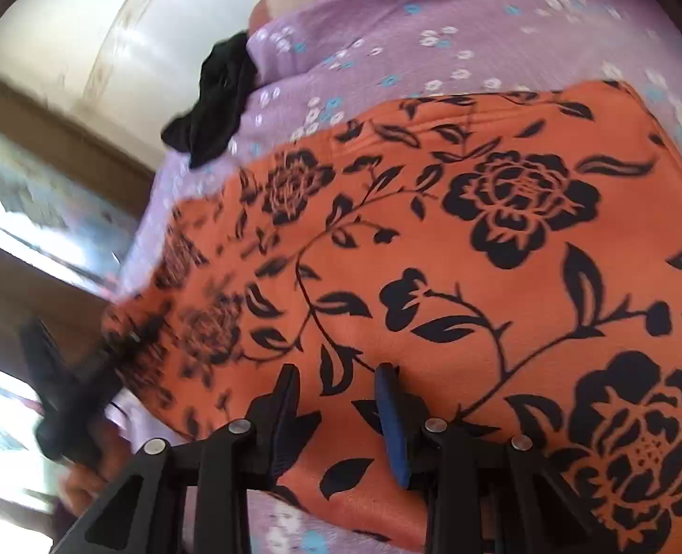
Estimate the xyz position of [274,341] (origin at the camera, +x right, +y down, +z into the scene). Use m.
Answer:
(-0.040, 0.038, 0.166)

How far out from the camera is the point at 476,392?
9.7 centimetres

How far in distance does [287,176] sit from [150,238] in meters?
0.491

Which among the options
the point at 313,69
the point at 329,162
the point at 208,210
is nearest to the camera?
the point at 329,162

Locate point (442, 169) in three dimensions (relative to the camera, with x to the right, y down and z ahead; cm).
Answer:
(6.2, -6.6, 15.9)

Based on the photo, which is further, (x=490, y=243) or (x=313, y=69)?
(x=313, y=69)

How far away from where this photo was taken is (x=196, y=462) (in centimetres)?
6.2

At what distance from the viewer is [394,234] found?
0.154 metres

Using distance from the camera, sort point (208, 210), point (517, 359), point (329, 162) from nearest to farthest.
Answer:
1. point (517, 359)
2. point (329, 162)
3. point (208, 210)

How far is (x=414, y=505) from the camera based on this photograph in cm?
8.0

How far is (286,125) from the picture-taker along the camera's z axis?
0.342 metres

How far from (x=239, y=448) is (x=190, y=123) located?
0.638 meters

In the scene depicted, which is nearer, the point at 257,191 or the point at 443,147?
the point at 443,147

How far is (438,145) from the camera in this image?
170 mm

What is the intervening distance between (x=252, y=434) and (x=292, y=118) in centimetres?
37.8

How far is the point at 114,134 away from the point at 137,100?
21.6 cm

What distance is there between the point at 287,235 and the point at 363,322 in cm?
10.0

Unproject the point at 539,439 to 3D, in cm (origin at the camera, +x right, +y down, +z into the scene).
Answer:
(7.5, 5.9, 7.5)

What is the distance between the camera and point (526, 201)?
11.8cm

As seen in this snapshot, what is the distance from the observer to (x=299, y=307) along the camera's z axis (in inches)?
6.58

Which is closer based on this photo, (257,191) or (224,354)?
(224,354)

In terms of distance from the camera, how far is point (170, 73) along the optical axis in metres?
0.690

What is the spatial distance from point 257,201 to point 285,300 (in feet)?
0.427
